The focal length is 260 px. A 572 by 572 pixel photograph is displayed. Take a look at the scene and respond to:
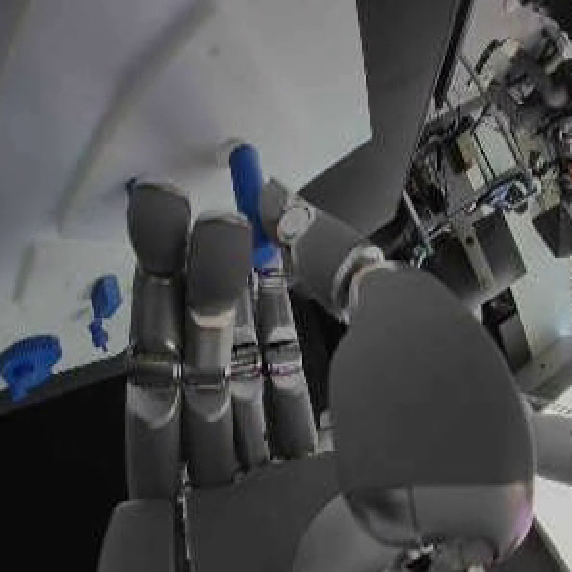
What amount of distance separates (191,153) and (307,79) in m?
0.068

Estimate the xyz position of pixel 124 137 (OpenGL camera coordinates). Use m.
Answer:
(-0.070, 0.051, -0.094)

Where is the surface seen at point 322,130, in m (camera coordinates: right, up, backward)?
(0.024, 0.088, -0.169)

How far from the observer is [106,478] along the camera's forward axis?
0.604 meters

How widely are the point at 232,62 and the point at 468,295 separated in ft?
4.186

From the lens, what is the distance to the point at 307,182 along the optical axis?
0.226 metres

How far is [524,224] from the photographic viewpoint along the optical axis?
2.198 meters

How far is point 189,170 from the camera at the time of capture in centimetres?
13.5

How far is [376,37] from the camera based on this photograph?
11.3 cm

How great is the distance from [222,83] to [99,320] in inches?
7.28

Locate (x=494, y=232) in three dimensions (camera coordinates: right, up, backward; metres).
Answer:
(0.966, 0.220, -0.957)

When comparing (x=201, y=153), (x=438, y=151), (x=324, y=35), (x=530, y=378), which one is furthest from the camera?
(x=530, y=378)

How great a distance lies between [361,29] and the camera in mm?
106

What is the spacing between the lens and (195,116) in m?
0.108

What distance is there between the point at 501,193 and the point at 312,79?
4.602ft

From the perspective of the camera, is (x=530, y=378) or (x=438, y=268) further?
(x=530, y=378)

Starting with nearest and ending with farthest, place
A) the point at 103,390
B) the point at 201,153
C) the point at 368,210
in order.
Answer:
the point at 201,153 < the point at 368,210 < the point at 103,390

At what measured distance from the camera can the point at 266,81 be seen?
0.370ft

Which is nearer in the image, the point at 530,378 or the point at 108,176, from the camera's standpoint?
the point at 108,176

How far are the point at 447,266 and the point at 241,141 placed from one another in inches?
47.31

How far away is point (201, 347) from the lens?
0.078m

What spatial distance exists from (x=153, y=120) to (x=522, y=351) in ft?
12.501

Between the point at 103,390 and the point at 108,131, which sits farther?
the point at 103,390
